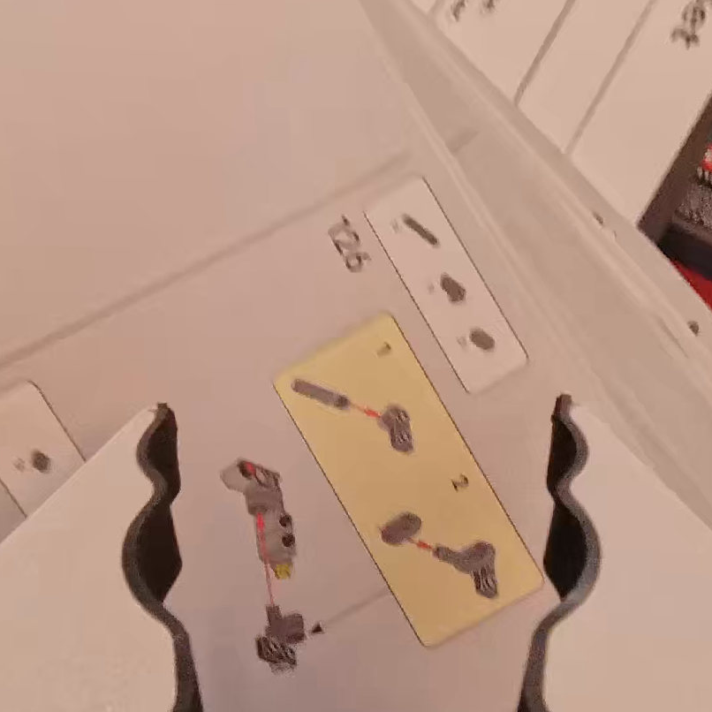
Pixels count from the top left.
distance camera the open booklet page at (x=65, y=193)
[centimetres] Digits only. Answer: 16.6
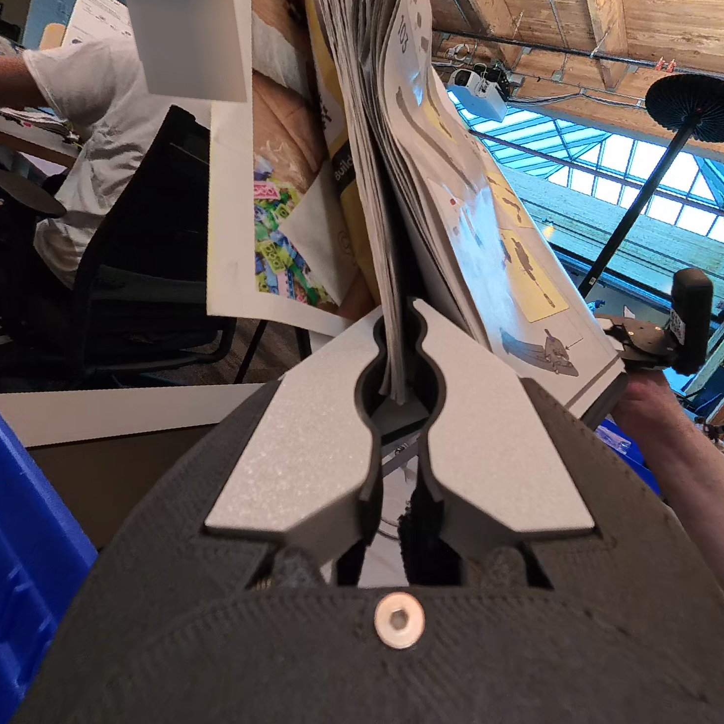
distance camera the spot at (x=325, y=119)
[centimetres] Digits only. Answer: 14.2
